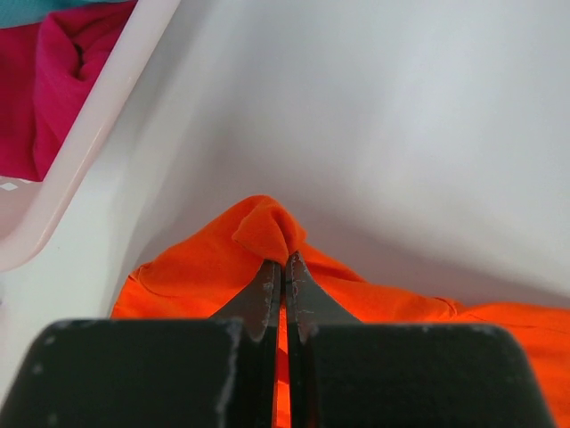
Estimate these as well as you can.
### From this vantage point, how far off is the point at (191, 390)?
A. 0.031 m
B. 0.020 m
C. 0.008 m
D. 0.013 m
A. 0.031 m

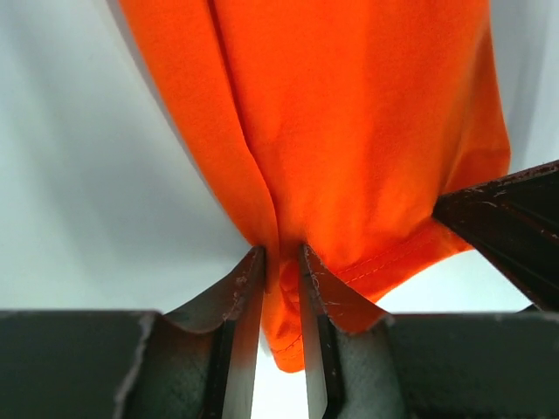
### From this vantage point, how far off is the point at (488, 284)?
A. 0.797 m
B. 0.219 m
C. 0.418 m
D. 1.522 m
B. 0.219 m

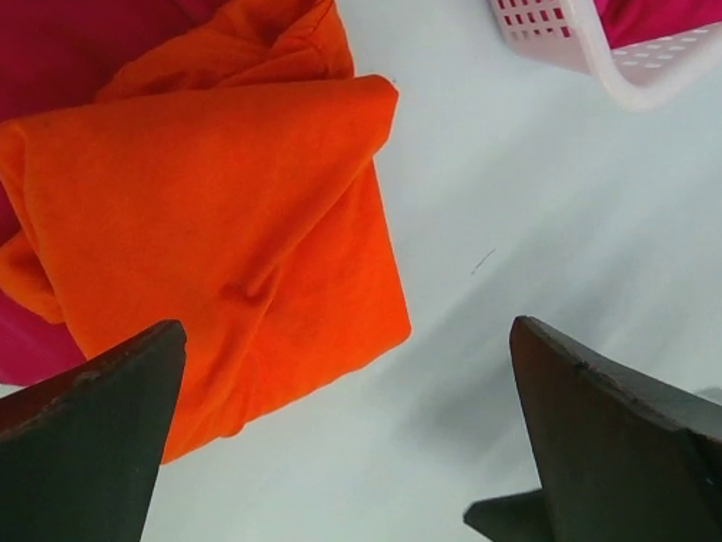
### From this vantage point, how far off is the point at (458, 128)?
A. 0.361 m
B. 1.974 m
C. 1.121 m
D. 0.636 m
A. 0.361 m

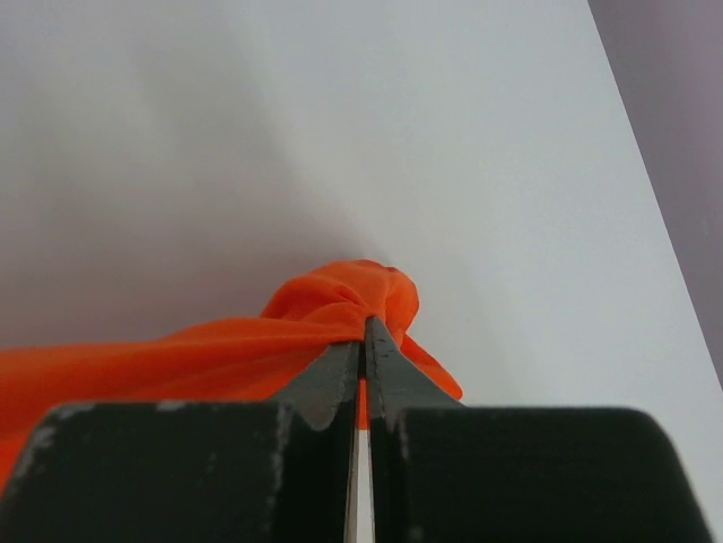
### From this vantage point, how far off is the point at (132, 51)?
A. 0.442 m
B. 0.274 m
B. 0.274 m

